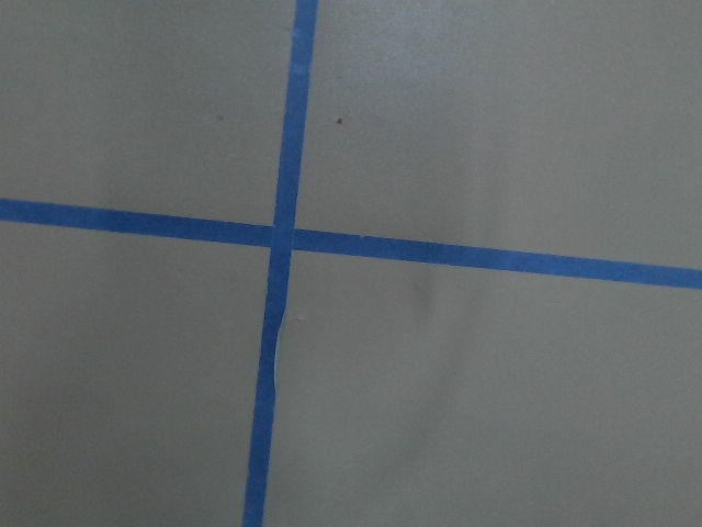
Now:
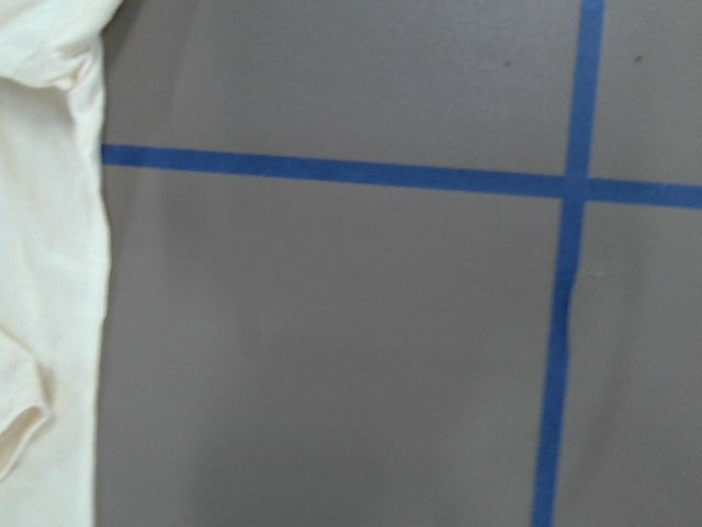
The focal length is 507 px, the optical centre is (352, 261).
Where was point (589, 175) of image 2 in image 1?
[295, 226]
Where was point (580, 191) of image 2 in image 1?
[287, 241]
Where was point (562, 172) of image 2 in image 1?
[270, 223]
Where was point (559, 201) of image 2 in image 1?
[268, 250]
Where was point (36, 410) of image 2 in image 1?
out of view
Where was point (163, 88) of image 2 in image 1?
out of view
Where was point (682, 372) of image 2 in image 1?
[377, 408]
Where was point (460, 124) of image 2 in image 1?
[173, 172]
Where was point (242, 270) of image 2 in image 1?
out of view
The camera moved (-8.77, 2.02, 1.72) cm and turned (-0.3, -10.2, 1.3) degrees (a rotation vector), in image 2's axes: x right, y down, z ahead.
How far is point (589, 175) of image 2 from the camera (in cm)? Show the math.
Match in image 1: (295, 226)
Lens distortion: small
Corrected for the turn = (295, 226) rotated by (0.3, 10.2, -1.3) degrees = (385, 224)
Shift in x = 385 - 589 = -204 px
Pixels from centre = 385 - 352 = 33 px
Depth = (focal length * move right - pixels from centre * move ahead) / shift = (507 * (-8.77) - 33 * 1.72) / (-204) = (-4446.39 - 56.76) / (-204) = -4503.15 / (-204) = 22.1 cm
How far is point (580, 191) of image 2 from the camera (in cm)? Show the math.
Match in image 1: (287, 241)
Lens distortion: small
Corrected for the turn = (287, 241) rotated by (0.3, 10.2, -1.3) degrees = (377, 239)
Shift in x = 377 - 580 = -203 px
Pixels from centre = 377 - 352 = 25 px
Depth = (focal length * move right - pixels from centre * move ahead) / shift = (507 * (-8.77) - 25 * 1.72) / (-203) = (-4446.39 - 43) / (-203) = -4489.39 / (-203) = 22.1 cm
